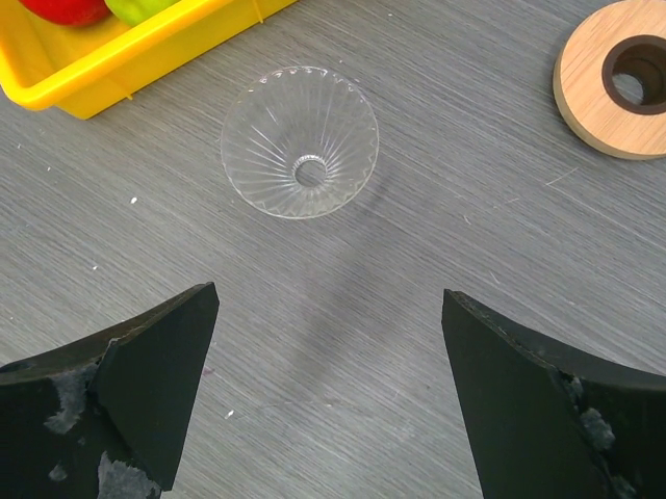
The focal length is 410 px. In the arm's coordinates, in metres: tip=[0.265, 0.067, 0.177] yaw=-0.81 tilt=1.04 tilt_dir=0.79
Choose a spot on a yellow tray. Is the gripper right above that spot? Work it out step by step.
Yellow tray: pixel (77, 70)
Going straight down, the gripper lands at: (342, 307)
Error right in the picture ≈ -0.180 m
Error up in the picture ≈ 0.159 m
Picture right, in the arm's axes = (cos(yaw), sin(yaw)) = (cos(-0.81), sin(-0.81)) = (0.689, -0.724)
Picture up, in the arm's axes = (-sin(yaw), cos(yaw)) = (0.724, 0.689)
Move = error right * picture right + error up * picture up = -0.180 * (0.689, -0.724) + 0.159 * (0.724, 0.689) = (-0.009, 0.240) m
New position = tip + move = (0.265, 0.067) + (-0.009, 0.240) = (0.256, 0.307) m
Length of the move = sqrt((-0.009)^2 + 0.240^2) = 0.240 m
Lined up (within 0.02 m)? 0.240 >= 0.02, so no
